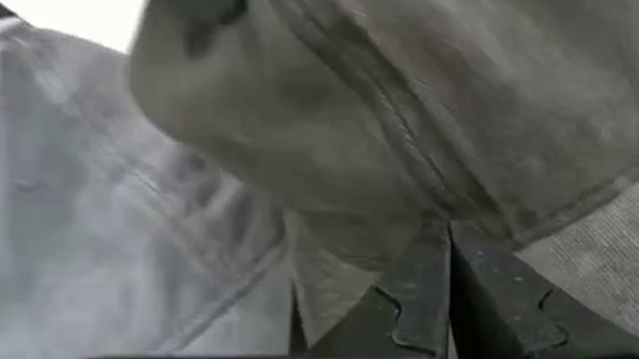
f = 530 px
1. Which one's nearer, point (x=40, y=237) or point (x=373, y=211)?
point (x=373, y=211)
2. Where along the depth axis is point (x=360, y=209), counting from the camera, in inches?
5.2 in
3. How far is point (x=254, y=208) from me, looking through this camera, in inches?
7.4 in
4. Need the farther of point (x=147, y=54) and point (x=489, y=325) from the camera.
point (x=147, y=54)
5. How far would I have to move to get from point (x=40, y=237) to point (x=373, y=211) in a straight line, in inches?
5.2 in
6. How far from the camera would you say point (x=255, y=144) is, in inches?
5.3 in
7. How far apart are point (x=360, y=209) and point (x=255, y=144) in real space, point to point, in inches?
1.2 in
